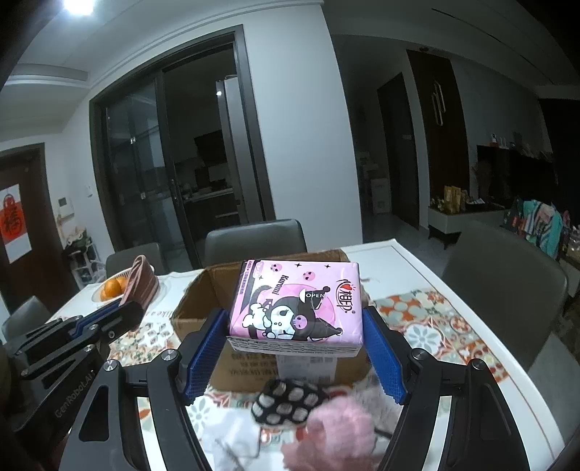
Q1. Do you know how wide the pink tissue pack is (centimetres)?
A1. 6.5 cm

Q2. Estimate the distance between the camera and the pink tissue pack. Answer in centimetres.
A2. 10.7 cm

